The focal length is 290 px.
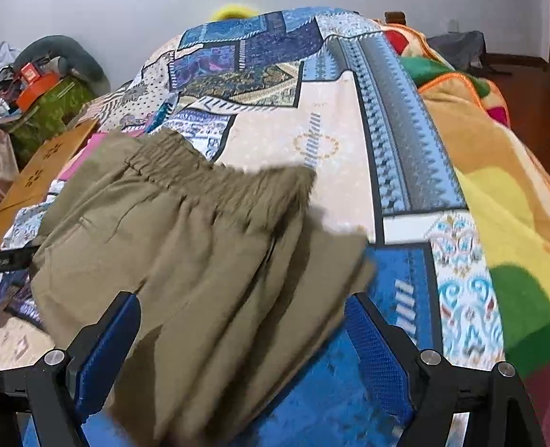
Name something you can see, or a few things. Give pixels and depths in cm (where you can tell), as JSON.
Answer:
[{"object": "pants", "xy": [199, 267]}, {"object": "blanket", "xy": [528, 239]}, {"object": "bedspread", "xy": [347, 143], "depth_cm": 32.2}]

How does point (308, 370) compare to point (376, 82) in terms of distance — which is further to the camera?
point (376, 82)

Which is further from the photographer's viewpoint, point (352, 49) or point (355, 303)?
point (352, 49)

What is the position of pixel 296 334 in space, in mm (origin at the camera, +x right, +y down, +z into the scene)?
(12, 59, 150)

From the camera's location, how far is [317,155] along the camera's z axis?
315 millimetres

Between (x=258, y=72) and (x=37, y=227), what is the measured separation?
18.51 inches

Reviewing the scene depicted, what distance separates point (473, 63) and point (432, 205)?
1455 mm

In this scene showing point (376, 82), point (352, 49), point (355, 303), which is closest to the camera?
point (355, 303)

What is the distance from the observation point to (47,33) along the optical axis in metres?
1.116

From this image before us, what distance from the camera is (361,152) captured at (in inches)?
12.06

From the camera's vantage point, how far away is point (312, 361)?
15.2 centimetres

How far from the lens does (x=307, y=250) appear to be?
0.190 metres

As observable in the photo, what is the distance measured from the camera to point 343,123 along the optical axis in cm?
34.9

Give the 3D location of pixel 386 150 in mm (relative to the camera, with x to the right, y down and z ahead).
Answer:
(121, -77, 297)

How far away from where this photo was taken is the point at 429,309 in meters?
0.170

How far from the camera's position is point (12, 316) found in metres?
0.168

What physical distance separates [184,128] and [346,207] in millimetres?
220

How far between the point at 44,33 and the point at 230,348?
208.5 centimetres
